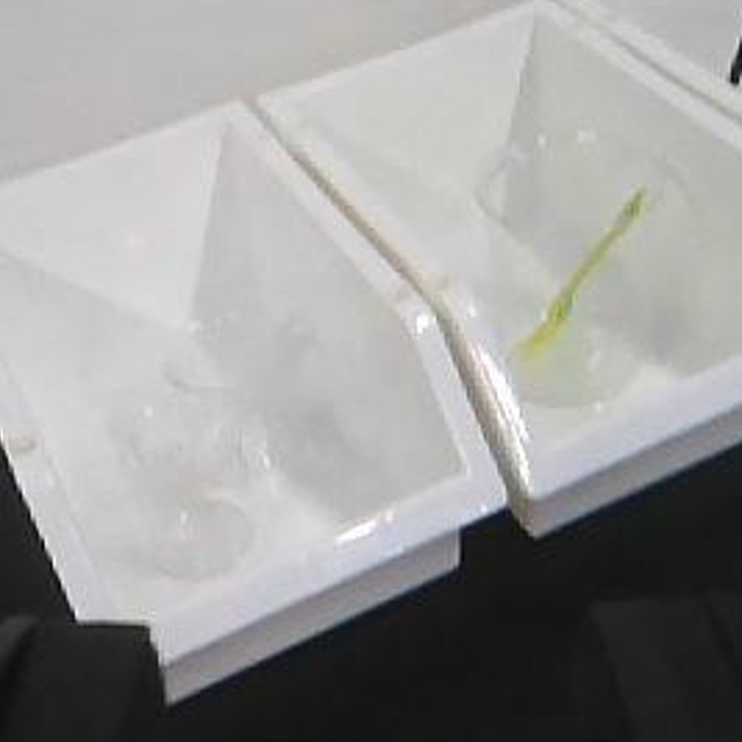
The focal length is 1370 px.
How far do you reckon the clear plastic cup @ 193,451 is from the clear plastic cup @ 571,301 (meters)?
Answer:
About 0.175 meters.
